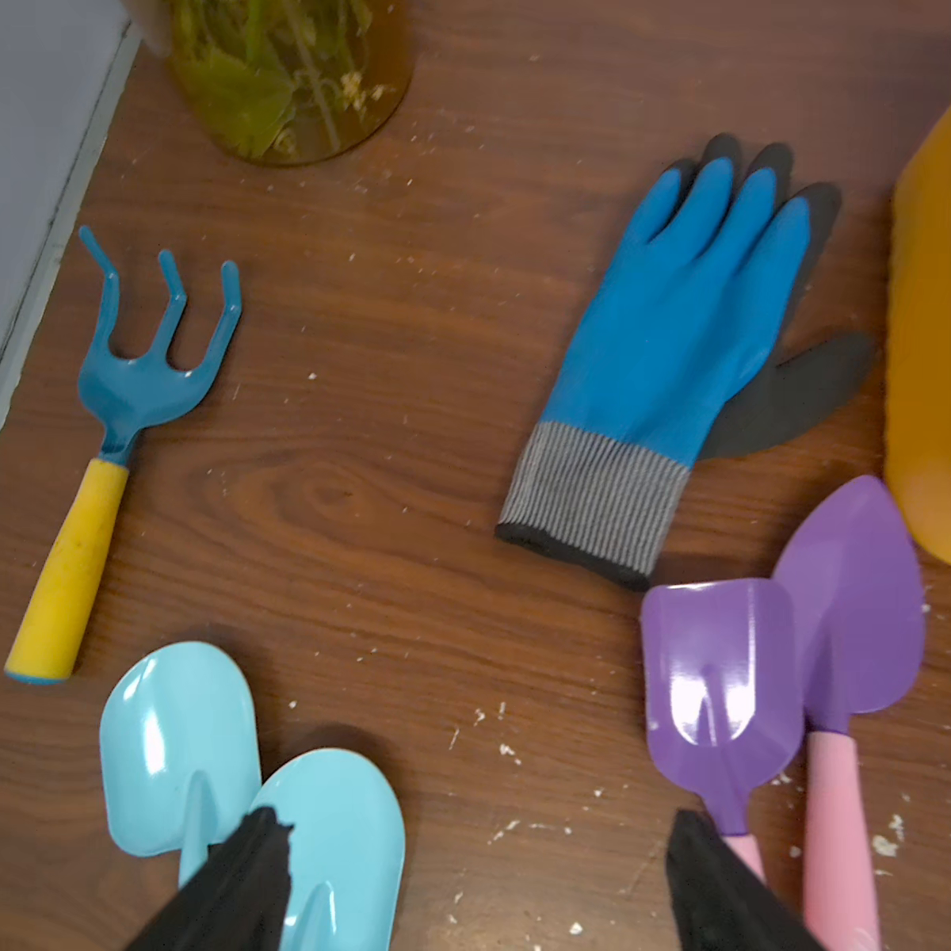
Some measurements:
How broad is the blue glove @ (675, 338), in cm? 8.2 centimetres
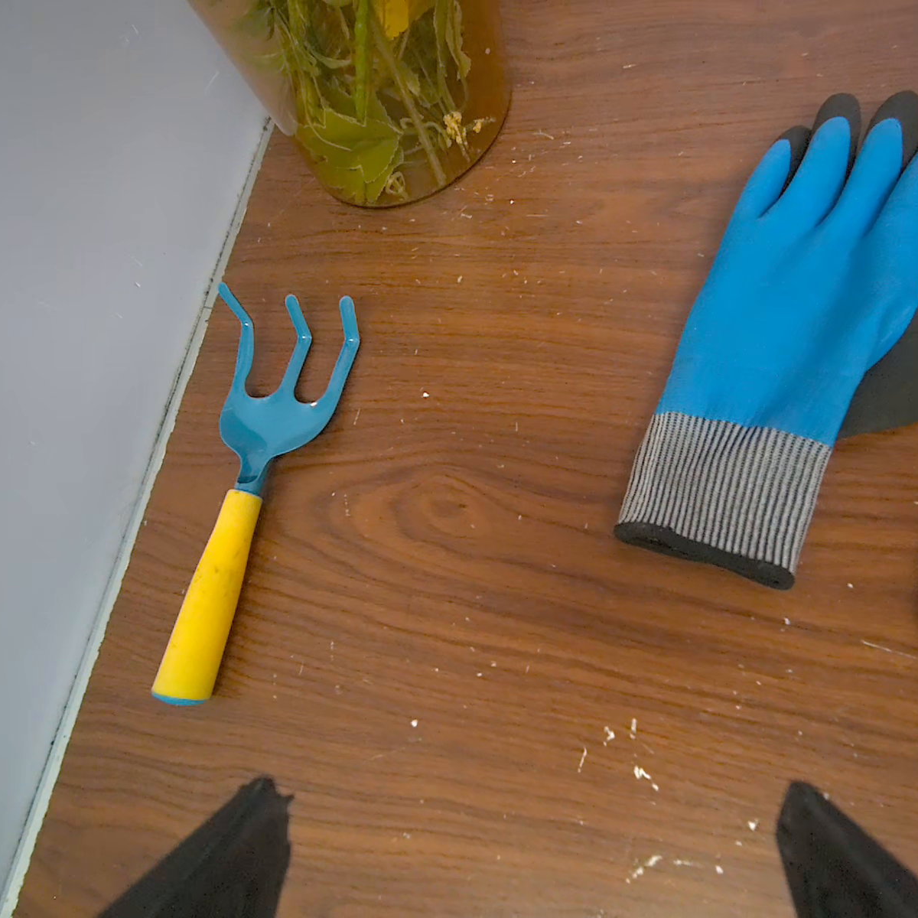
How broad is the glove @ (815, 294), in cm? 8.3 centimetres
